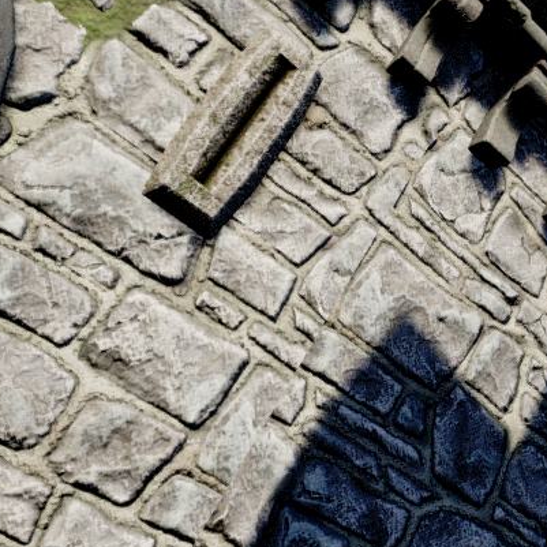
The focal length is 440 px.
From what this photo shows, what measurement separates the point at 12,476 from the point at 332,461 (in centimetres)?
207

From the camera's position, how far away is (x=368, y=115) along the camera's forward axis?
3441 millimetres

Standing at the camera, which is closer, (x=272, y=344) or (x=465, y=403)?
(x=272, y=344)

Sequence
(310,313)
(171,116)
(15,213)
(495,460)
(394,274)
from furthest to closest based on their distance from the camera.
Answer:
(495,460) > (394,274) > (310,313) > (171,116) > (15,213)

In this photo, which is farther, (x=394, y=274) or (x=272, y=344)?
(x=394, y=274)

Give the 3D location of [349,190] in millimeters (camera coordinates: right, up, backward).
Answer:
(594, 645, -3356)

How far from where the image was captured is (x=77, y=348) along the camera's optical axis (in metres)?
2.72

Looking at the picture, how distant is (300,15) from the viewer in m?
3.30

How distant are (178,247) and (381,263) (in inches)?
62.4

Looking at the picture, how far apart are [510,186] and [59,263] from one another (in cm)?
374

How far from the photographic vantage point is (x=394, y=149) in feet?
11.5

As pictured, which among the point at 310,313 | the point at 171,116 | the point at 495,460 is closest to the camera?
the point at 171,116

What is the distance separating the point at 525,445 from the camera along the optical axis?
12.5 feet

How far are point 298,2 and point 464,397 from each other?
11.3 feet

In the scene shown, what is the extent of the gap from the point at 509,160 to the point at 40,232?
3.63 metres

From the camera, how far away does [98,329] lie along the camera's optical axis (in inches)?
109

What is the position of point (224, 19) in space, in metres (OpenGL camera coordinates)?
(-0.35, 1.81, -3.11)

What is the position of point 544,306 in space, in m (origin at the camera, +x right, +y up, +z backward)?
(2.51, -0.30, -3.97)

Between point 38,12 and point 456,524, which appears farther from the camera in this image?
point 456,524

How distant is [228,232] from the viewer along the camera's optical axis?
9.98ft

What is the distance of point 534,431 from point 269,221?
3.04 meters

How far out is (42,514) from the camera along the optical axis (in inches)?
103

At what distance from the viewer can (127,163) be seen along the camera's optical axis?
9.38ft
